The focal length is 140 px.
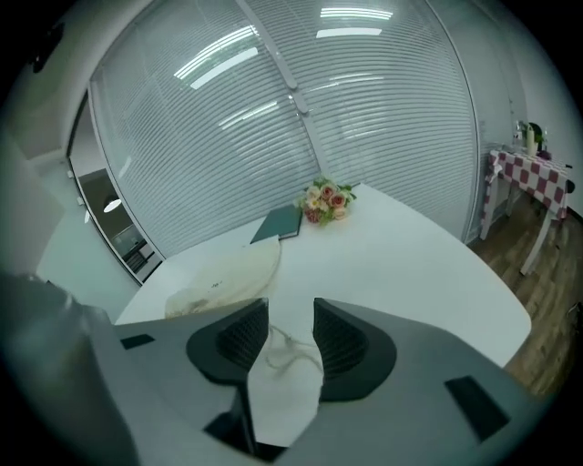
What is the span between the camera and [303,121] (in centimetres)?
41.1

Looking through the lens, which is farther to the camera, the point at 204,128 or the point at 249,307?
the point at 204,128

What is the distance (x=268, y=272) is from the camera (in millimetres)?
274

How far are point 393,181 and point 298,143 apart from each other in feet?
1.454

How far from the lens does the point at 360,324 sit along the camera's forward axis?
0.202ft

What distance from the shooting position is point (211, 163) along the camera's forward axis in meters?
0.488

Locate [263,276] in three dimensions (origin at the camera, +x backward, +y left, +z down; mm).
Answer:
(-270, 56, 91)

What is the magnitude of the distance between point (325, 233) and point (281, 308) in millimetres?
196

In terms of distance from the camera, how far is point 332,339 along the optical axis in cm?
7.8

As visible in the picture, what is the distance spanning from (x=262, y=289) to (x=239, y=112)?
594 mm

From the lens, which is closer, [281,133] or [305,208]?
[305,208]

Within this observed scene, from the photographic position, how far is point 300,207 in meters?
0.402

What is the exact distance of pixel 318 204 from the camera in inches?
13.09

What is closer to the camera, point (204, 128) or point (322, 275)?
point (322, 275)

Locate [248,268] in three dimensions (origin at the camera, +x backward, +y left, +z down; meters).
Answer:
(-0.308, 0.101, 0.085)

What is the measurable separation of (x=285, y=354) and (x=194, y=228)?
2.376 ft

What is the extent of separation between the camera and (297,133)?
1.454 ft

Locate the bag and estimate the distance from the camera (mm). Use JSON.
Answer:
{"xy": [224, 272], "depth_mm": 333}
